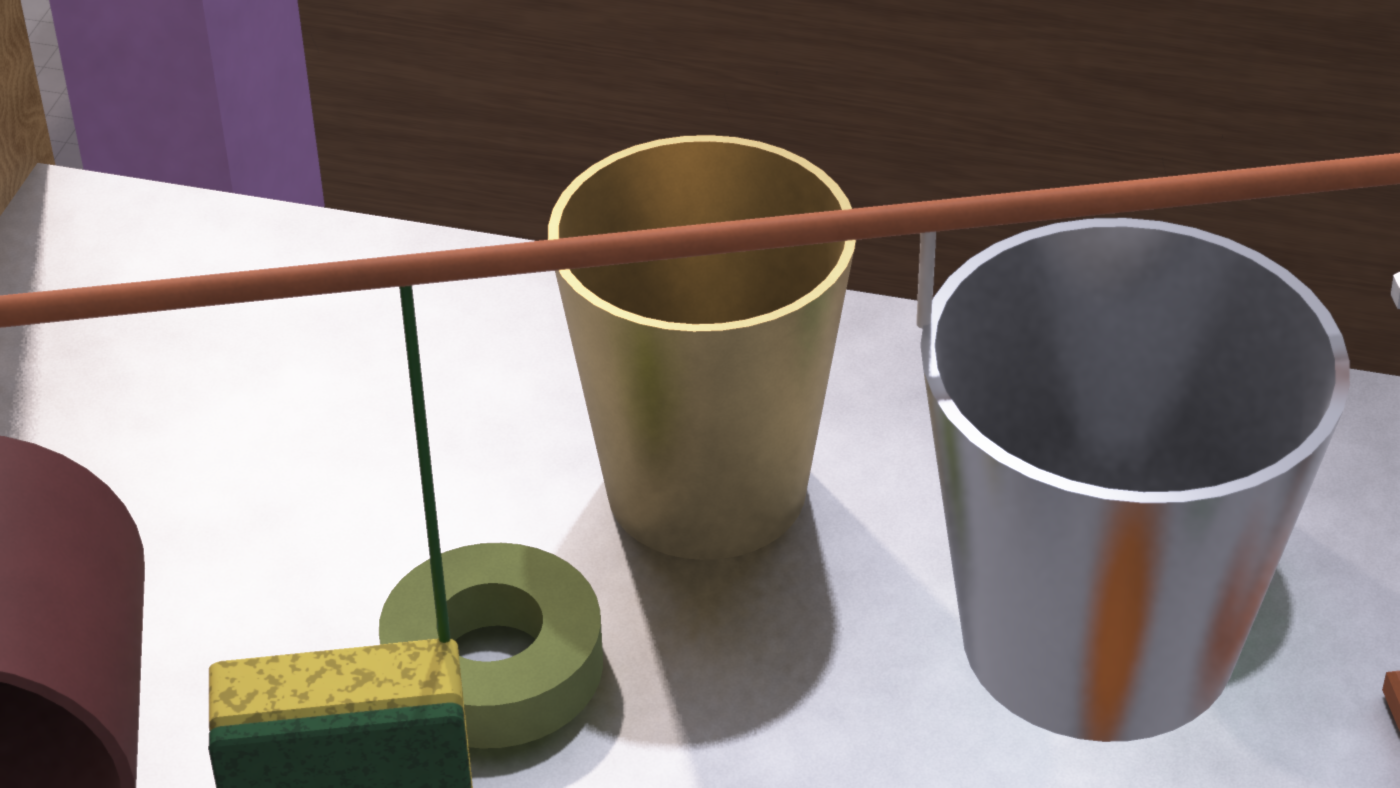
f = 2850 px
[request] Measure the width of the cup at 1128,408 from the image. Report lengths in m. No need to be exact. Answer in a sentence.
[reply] My estimate is 0.08 metres.
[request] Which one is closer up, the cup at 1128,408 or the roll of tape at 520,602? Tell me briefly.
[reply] The cup, I think.
